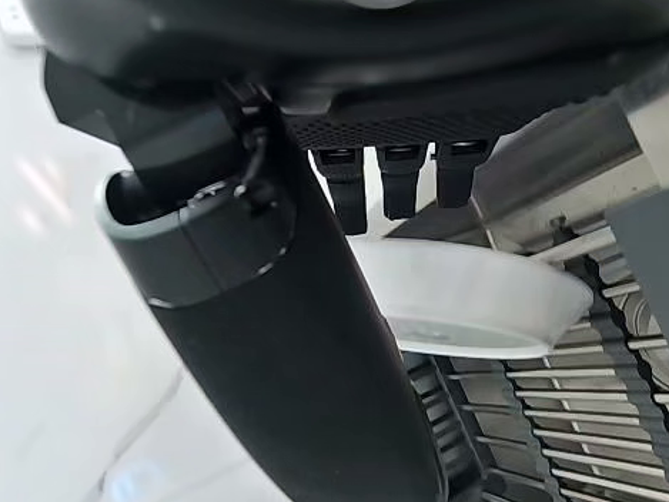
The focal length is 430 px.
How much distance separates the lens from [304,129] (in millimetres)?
72

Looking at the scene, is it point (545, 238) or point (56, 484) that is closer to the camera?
point (545, 238)

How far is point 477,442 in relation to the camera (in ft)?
1.22

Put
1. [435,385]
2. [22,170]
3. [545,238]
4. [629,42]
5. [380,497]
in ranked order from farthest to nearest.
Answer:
[22,170], [435,385], [545,238], [380,497], [629,42]

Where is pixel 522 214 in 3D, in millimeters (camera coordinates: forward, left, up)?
(210, -92, 18)

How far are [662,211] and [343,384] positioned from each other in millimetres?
105

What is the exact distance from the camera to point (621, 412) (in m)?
0.23

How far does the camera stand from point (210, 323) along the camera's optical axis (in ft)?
0.20

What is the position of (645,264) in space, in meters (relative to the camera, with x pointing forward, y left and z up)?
(0.125, -0.091, -0.004)

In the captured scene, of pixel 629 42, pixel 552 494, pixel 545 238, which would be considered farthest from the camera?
pixel 552 494

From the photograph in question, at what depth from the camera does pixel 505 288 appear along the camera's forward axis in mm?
172

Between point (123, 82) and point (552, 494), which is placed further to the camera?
point (552, 494)

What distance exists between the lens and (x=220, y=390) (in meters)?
0.07

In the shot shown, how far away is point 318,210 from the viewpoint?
6.4 centimetres

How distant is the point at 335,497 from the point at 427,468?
0.02 m

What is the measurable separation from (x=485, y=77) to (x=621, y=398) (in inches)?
9.35

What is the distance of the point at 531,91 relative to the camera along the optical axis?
55 mm

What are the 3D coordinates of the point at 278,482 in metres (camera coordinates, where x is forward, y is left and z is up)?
(0.076, 0.010, -0.041)

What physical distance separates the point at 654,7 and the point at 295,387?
0.215 feet

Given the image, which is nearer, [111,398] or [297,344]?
[297,344]

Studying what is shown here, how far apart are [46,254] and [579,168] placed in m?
0.51

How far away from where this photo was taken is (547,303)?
0.18 meters

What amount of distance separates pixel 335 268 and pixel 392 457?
0.04 meters
